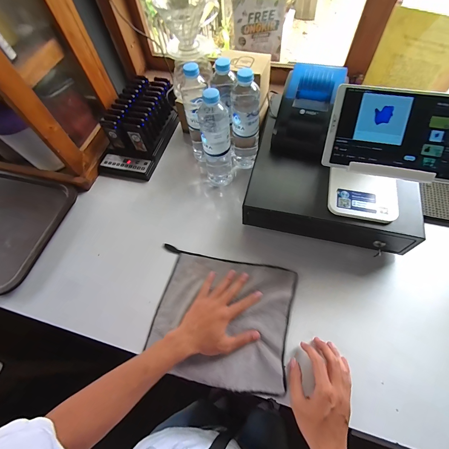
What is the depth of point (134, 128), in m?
0.631
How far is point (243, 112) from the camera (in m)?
0.550
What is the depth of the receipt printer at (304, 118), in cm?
52.9
